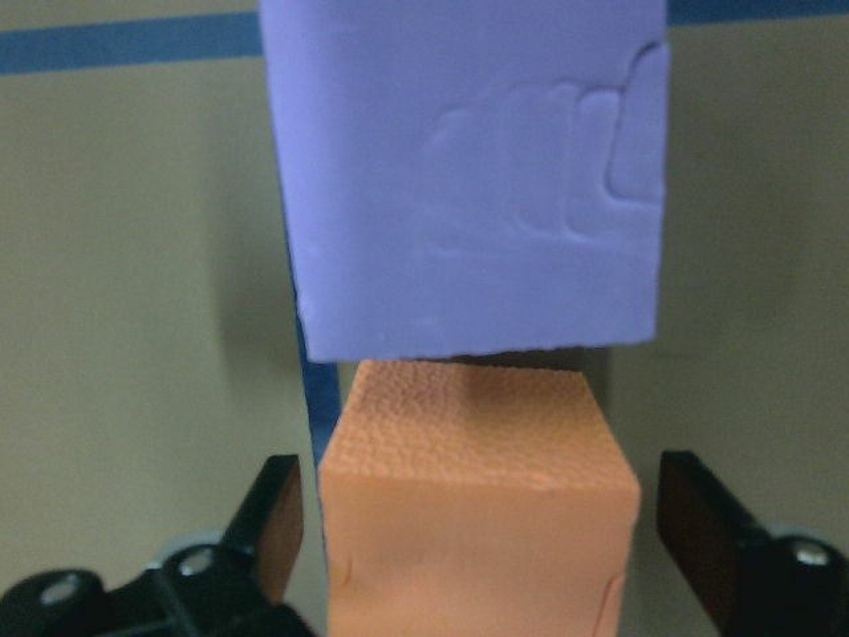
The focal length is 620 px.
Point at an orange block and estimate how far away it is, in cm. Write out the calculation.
Position in the image: (482, 490)
Endpoints: (323, 498), (637, 498)
Size in the image = 637 - 323 = 314 px
Physical size ≈ 5.7 cm
Distance = focal length × physical size / size in the image = 620 × 5.7 / 314 = 11.3 cm
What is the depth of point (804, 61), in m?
0.145
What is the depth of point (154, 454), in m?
0.180
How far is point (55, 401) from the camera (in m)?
0.177
